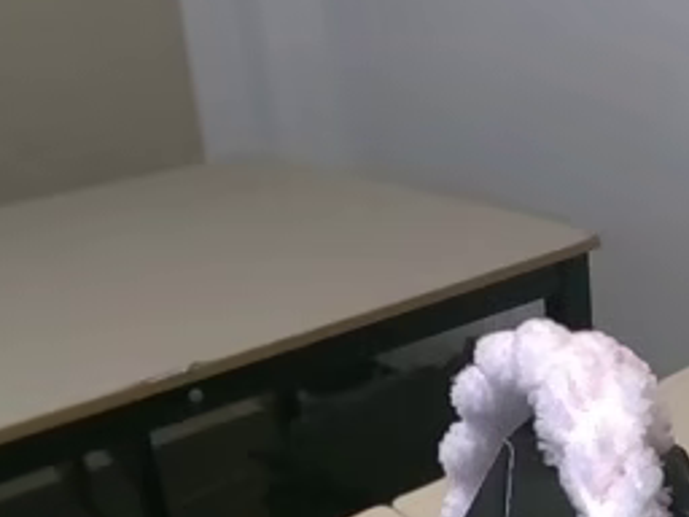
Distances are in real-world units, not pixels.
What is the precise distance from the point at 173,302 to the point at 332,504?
564 mm

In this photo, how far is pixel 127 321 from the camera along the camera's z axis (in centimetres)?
125.3

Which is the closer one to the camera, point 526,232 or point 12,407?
point 12,407

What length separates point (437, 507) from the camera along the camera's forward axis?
0.77 meters

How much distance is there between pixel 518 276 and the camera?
124.7cm

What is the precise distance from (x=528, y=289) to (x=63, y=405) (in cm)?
54.4

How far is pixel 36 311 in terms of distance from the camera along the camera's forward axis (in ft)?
4.39

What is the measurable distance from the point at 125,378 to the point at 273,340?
0.15 meters

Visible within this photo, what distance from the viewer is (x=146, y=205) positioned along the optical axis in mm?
1807

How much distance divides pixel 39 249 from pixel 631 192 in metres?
0.91

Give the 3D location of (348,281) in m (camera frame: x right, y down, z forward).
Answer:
(0.007, 0.029, 1.268)

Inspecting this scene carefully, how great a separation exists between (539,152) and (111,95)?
0.95 m

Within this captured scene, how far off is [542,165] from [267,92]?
861 millimetres

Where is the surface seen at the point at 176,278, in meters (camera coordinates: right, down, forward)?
(-0.209, 0.028, 1.381)

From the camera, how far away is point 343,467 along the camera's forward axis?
173.0 cm

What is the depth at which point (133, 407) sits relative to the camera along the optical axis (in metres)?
1.06

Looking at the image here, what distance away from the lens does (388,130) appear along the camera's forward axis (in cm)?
221.1

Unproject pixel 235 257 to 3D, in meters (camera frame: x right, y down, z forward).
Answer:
(-0.141, 0.001, 1.442)

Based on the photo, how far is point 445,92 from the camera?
2021 mm
